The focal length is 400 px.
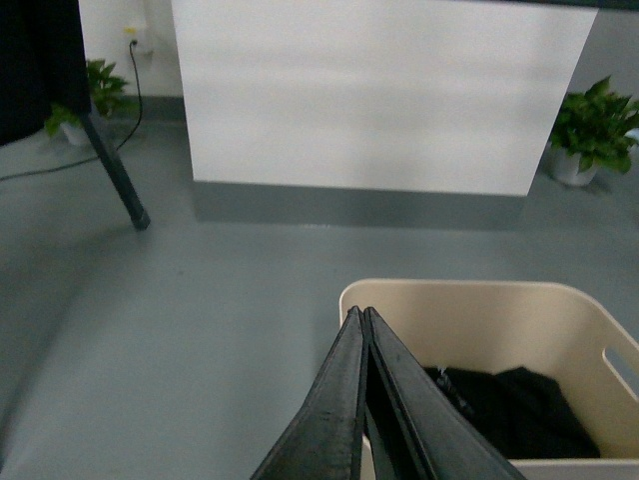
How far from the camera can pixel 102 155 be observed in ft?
2.733

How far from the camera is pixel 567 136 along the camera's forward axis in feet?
4.536

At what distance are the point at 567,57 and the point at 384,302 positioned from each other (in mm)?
745

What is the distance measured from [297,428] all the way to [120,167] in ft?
3.126

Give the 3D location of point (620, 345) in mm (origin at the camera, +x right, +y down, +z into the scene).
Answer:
(376, 124, 493)

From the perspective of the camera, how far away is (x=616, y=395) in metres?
0.498

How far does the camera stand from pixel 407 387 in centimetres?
7.1

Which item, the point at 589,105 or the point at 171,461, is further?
the point at 589,105

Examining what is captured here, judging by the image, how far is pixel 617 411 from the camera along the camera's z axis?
0.496 meters

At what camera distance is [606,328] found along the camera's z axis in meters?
0.513

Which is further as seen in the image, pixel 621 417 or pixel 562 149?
pixel 562 149

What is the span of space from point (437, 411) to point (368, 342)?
0.068 feet

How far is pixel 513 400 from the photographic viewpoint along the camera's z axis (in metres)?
0.594

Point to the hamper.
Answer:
[469,341]

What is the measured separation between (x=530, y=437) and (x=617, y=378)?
140mm

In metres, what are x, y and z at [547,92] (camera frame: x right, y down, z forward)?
(0.534, -0.358, 0.922)

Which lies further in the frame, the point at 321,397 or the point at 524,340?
the point at 524,340

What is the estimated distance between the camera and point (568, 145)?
1.385 m
